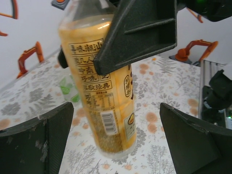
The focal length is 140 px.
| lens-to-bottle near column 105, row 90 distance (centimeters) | 12.9 |
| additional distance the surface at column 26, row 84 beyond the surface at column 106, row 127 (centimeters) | 42.3 |
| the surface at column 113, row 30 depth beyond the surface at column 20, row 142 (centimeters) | 3.1 |
